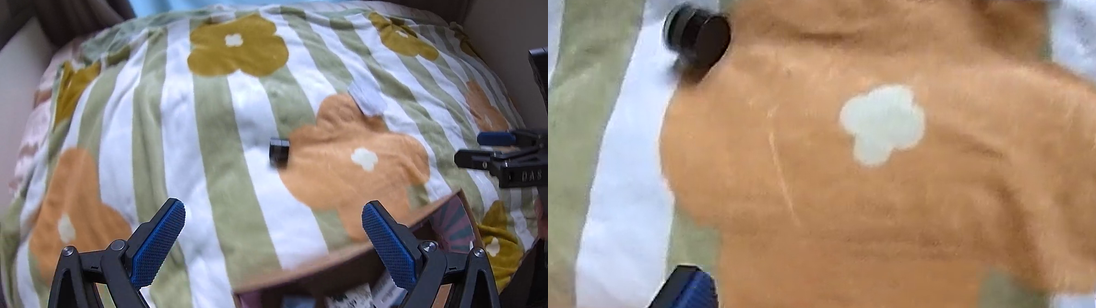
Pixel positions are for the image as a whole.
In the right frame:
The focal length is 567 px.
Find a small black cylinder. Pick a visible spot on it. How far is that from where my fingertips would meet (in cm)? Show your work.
Where the fingertips would meet: at (906, 282), depth ≈ 12.9 cm
Small black cylinder: at (697, 41), depth ≈ 33.2 cm
Forward = object depth − fingertip depth = 33.2 − 12.9 = 20.3 cm
Right of the fingertips ≈ -12.7 cm
Down from the fingertips ≈ -9.0 cm
Straight-line distance = √(forward² + right² + down²) = √(20.3² + (-12.7)² + (-9.0)²) = 25.6 cm
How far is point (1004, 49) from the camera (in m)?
0.312
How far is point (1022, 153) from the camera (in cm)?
27.5
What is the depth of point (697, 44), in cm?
33.3
